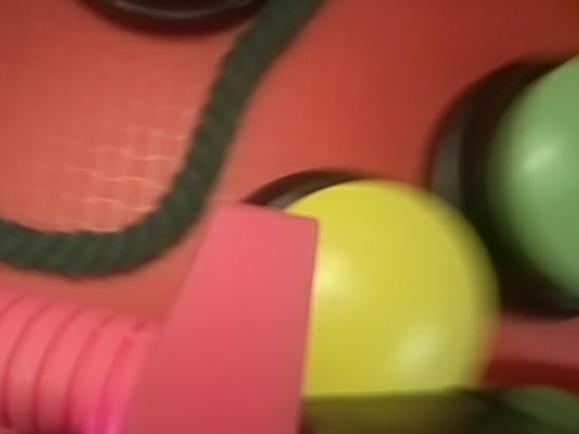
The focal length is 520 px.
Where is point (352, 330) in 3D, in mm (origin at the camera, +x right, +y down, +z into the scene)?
(16, 29, 136)

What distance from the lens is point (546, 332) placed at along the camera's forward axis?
19.1 centimetres

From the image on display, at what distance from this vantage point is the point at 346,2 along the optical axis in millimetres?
190

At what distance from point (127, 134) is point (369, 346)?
0.317ft

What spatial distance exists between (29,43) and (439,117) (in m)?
0.138

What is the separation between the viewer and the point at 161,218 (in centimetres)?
15.0

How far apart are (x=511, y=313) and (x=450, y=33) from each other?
98mm

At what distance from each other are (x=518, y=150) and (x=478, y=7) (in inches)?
2.73

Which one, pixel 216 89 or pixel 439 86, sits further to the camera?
pixel 439 86

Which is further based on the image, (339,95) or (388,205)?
(339,95)

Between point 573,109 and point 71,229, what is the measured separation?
0.496 ft

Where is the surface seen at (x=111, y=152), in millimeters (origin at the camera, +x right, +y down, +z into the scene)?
(-55, -21, 161)

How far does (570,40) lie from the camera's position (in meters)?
0.212

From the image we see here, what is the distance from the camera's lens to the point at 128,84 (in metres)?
0.166

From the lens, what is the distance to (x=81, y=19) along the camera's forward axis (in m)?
0.165

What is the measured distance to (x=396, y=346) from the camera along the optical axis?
13.9cm

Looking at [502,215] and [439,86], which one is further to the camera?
[439,86]

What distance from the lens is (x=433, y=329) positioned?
0.142m

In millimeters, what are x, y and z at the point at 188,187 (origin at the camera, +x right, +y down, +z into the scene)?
(-29, -9, 154)

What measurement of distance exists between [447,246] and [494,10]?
4.11 inches

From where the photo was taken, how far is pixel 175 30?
0.172m
